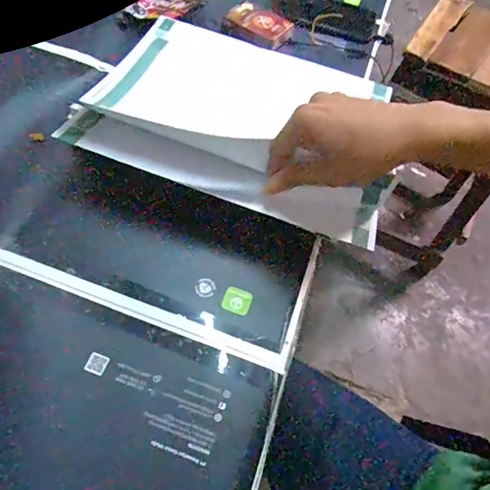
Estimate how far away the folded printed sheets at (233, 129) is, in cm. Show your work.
Edge pixels: (99, 82), (395, 185)
Actual size ~ 35.5 cm
Apparent size = sqrt((395 - 99)**2 + (185 - 82)**2) = 313 px
Focal length ~ 420 px
Distance = focal length * actual size / apparent size = 420 * 35.5 / 313 = 47.6 cm
